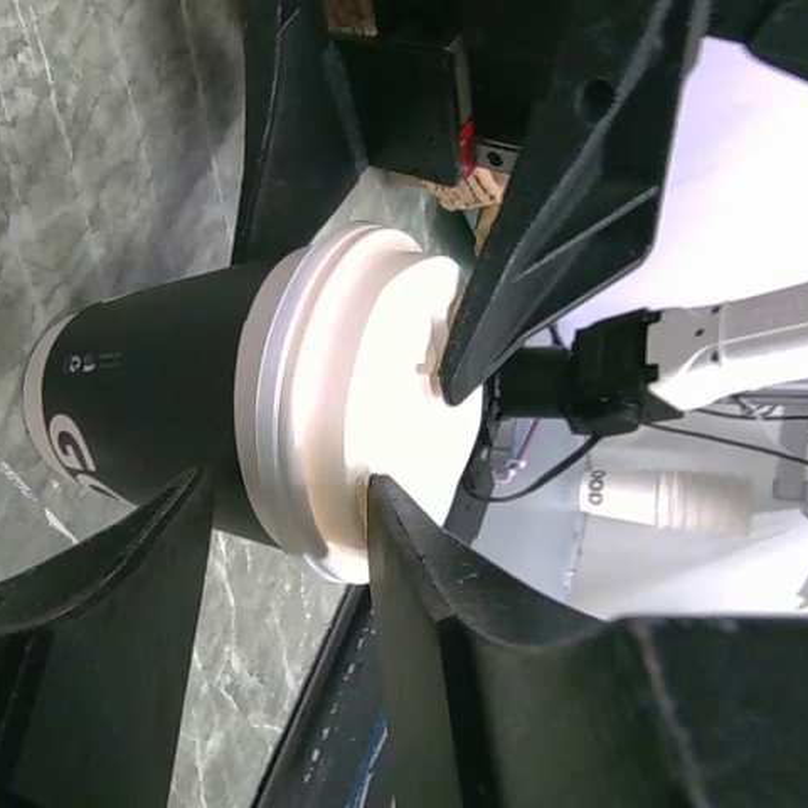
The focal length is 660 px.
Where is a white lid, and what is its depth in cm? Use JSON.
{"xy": [345, 329], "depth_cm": 14.5}
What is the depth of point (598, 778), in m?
0.036
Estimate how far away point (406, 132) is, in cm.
22.1
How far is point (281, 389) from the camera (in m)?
0.141
